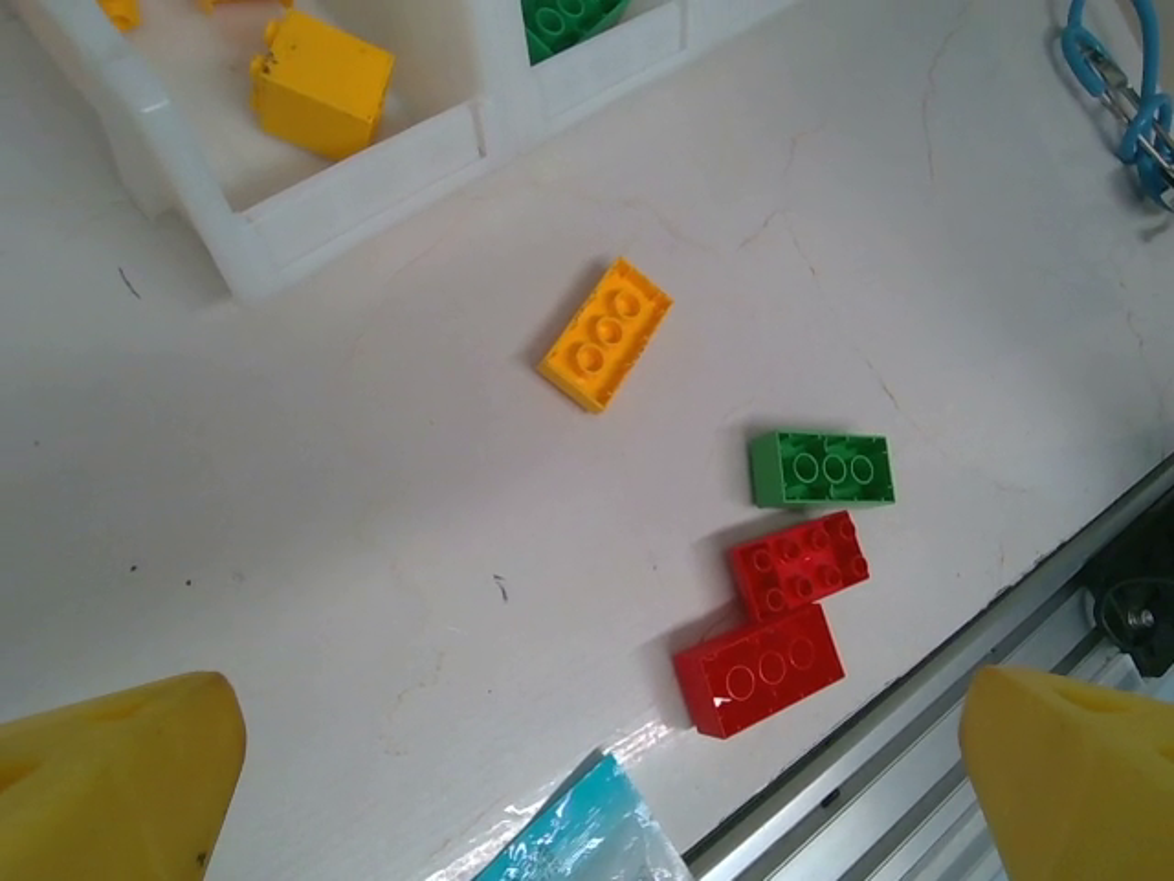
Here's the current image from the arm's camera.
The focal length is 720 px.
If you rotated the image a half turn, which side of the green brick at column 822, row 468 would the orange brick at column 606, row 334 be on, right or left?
Right
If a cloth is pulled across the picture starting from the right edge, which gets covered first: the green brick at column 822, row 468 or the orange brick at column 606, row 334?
The green brick
